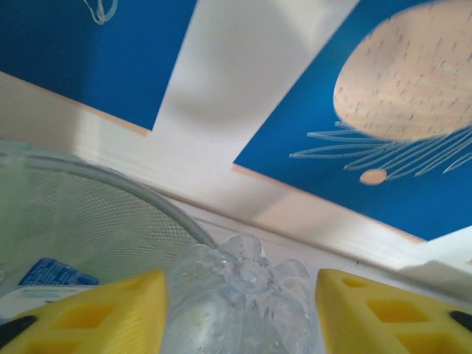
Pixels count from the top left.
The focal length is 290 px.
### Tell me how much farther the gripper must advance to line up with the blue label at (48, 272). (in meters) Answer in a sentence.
The fingertips would come level with the blue label at (48, 272) after a forward move of 0.082 m.

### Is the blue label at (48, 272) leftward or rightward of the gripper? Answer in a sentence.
From the hand's current position, the blue label at (48, 272) is to the left.

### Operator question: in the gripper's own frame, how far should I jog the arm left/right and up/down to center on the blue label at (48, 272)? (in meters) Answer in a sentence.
It's 0.134 m left and 0.076 m down in the gripper's frame.

